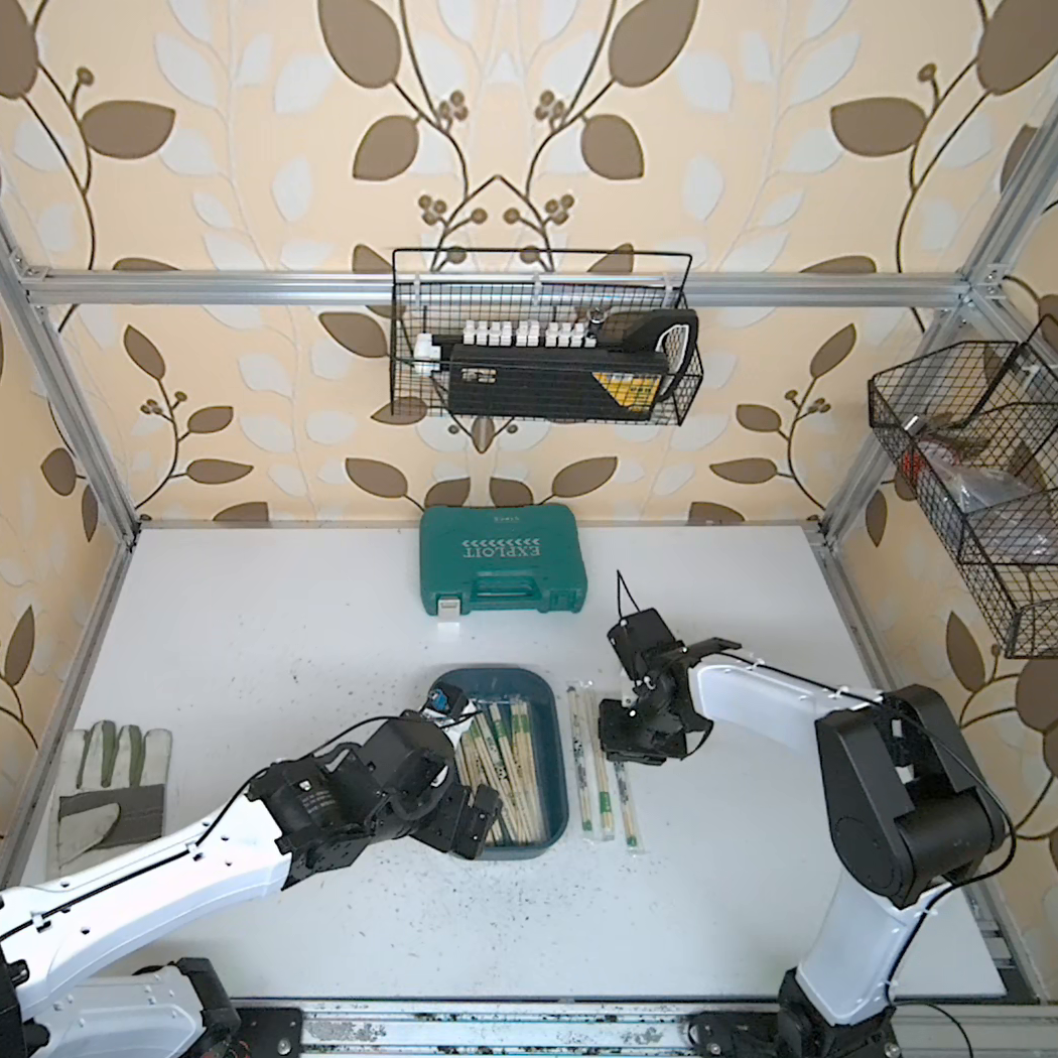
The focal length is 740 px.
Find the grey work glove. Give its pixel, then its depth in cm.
(111, 794), 93.4 cm
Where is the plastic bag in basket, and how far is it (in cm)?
(1005, 515), 71.2 cm
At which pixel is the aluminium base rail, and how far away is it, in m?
(417, 1055), 0.766 m
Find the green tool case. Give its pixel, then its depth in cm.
(475, 557), 111.7 cm
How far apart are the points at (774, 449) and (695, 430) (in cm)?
13.5
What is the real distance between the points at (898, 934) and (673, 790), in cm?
37.7
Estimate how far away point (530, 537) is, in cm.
114.0
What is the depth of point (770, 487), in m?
1.20
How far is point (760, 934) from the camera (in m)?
0.85
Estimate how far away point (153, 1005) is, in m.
0.59
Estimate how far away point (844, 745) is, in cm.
50.7
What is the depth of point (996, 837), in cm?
50.7
